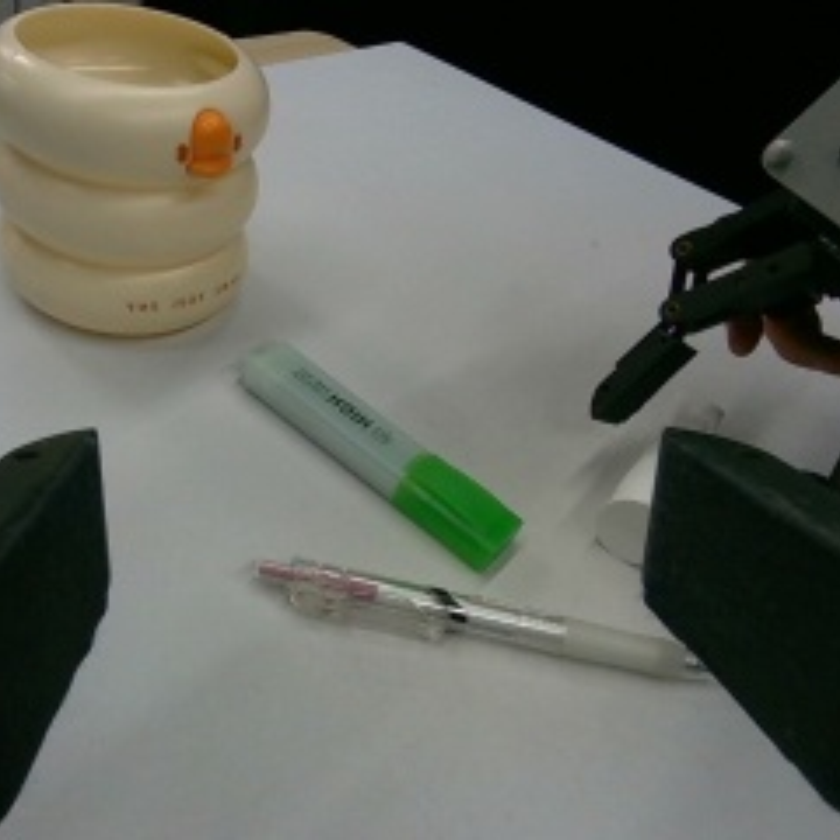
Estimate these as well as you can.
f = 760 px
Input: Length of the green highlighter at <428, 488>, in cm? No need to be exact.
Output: Roughly 12 cm.
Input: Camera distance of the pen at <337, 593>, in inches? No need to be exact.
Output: Roughly 9 in.
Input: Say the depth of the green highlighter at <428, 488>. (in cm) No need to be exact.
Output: Roughly 26 cm.
